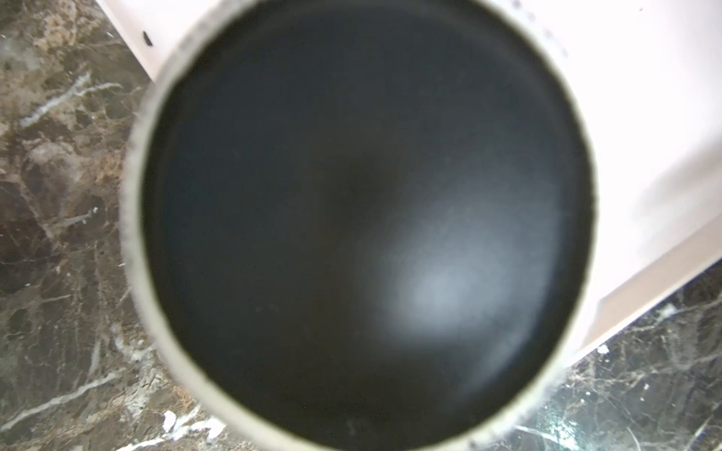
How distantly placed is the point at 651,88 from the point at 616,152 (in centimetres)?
3.5

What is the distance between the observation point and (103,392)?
14.9 cm

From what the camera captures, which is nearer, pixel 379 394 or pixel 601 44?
pixel 379 394

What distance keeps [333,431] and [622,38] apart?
21.1 centimetres

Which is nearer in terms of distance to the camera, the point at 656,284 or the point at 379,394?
the point at 379,394

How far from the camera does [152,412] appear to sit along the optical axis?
15.0 centimetres

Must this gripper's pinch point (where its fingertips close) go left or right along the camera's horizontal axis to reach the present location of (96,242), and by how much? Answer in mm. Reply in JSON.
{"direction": "left", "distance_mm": 149}

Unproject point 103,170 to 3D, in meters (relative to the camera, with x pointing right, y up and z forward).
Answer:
(-0.143, 0.029, 0.142)

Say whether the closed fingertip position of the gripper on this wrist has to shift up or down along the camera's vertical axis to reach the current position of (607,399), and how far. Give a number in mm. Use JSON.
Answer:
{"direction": "down", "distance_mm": 43}

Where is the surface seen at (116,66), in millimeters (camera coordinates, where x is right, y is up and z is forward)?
(-132, 82, 138)

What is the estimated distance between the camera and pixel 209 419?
0.490ft

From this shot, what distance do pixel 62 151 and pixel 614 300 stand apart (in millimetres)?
315

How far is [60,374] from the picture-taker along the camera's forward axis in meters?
0.149

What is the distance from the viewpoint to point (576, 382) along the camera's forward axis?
14.6cm

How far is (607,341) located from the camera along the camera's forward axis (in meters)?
0.144

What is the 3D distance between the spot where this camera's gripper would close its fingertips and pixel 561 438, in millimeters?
147

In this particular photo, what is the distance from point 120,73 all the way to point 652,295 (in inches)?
11.94

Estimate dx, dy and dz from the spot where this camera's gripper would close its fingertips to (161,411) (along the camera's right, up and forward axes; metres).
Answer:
(-0.116, -0.052, 0.056)

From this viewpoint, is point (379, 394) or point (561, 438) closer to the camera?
point (379, 394)

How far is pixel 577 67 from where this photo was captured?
0.132 meters

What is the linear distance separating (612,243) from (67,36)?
0.316m

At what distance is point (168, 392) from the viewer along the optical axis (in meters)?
0.149

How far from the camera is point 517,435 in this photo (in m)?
0.148

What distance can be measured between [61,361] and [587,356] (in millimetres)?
307

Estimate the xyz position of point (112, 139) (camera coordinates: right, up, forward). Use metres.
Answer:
(-0.137, 0.045, 0.141)
